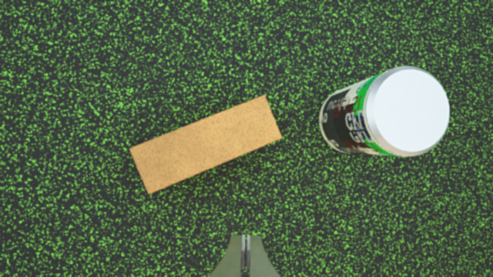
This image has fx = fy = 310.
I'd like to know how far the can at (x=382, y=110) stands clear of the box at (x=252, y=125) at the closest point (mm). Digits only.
58
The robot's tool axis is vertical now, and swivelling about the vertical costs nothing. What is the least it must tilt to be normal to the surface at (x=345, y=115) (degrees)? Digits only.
90
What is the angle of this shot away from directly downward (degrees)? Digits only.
8
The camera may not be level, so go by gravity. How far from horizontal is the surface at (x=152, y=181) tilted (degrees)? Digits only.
0
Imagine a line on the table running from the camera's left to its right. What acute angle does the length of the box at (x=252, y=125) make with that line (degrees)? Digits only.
23
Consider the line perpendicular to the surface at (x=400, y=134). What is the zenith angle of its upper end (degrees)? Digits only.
0
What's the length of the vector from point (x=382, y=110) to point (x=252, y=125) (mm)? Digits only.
109
